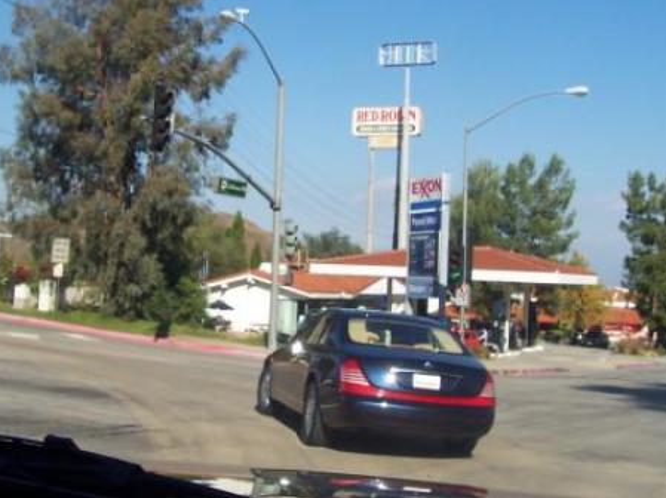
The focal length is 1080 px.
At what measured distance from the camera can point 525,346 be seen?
2486 inches

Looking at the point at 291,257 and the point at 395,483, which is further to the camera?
the point at 291,257

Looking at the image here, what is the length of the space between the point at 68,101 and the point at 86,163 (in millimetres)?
2592

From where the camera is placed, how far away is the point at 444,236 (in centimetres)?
3568

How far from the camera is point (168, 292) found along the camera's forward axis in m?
43.2

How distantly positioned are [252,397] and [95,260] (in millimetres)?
27138

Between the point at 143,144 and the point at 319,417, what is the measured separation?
1287 inches

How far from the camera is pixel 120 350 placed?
2786 centimetres

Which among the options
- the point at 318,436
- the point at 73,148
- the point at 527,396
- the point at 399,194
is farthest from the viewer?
the point at 399,194

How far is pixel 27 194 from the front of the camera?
43342 millimetres

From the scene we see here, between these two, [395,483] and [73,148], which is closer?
[395,483]

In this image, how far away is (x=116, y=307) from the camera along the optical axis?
42775 mm

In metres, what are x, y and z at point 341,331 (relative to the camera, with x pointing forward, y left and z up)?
(11.82, -0.10, -0.89)

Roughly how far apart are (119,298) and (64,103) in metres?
8.12

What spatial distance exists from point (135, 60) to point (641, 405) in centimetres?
2670

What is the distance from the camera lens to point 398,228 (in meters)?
61.2

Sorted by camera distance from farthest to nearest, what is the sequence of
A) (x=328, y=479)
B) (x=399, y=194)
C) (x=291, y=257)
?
1. (x=399, y=194)
2. (x=291, y=257)
3. (x=328, y=479)

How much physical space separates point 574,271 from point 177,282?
63.4ft

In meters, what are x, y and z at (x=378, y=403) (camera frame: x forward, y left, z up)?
(10.81, -0.45, -1.53)

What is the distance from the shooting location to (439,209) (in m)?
34.8

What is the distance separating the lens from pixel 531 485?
1022 centimetres

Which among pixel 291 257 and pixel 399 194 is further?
pixel 399 194

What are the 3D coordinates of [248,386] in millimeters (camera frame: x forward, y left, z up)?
(19507, 1521, -2464)
